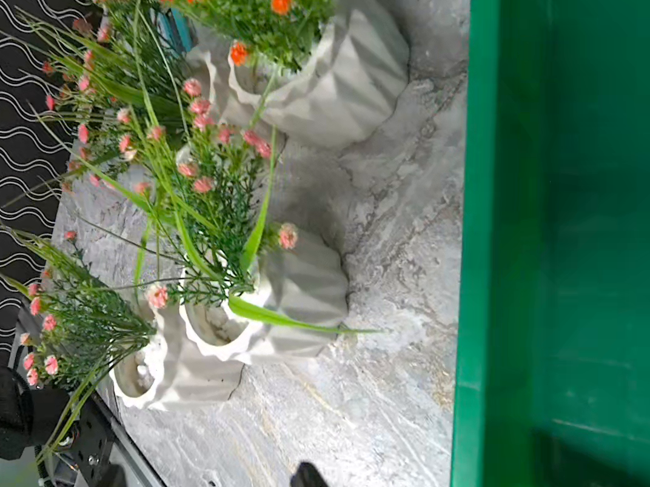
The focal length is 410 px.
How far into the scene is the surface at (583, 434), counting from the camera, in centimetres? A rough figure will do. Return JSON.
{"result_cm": 22}
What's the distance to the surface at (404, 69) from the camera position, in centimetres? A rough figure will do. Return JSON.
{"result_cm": 29}
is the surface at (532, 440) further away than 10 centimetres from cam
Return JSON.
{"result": true}
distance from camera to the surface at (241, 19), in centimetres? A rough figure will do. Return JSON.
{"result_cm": 20}
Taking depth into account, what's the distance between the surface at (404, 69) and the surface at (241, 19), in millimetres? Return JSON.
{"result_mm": 126}
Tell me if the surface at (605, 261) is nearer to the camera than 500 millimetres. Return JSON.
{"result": true}
